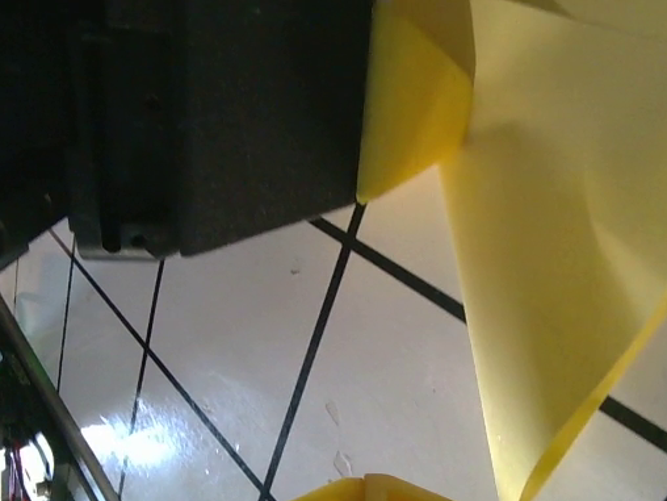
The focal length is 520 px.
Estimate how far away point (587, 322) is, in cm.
10.7
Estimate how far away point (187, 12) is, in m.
0.083
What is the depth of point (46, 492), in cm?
34.7
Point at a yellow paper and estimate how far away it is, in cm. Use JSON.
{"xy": [616, 150], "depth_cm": 10.0}
